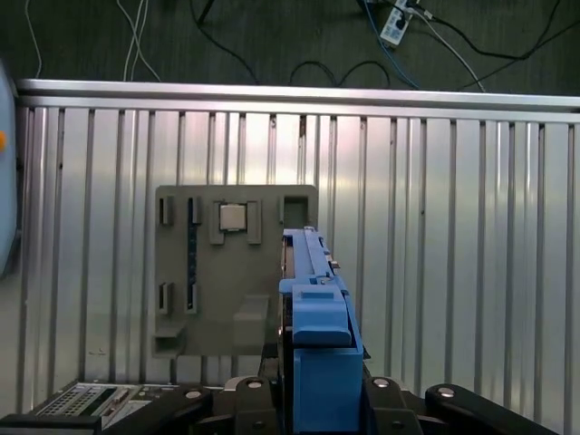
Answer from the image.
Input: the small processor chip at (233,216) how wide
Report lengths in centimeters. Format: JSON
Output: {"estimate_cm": 3.3}
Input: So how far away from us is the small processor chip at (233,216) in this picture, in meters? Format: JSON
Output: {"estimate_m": 0.454}
